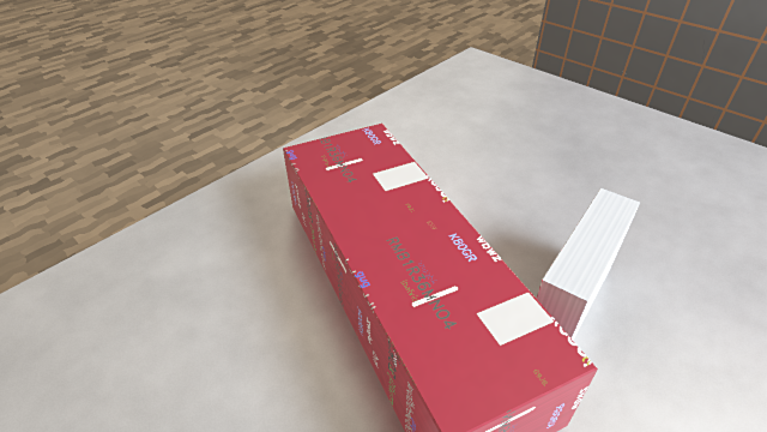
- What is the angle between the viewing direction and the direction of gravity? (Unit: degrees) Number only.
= 48
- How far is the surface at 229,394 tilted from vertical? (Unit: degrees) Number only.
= 90
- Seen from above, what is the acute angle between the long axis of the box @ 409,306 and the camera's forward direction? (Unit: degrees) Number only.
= 25
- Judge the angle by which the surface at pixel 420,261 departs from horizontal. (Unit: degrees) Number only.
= 0
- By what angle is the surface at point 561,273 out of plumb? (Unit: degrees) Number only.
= 90
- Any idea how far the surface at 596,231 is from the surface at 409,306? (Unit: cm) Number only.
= 12.4
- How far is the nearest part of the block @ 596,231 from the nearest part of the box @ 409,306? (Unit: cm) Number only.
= 0.8
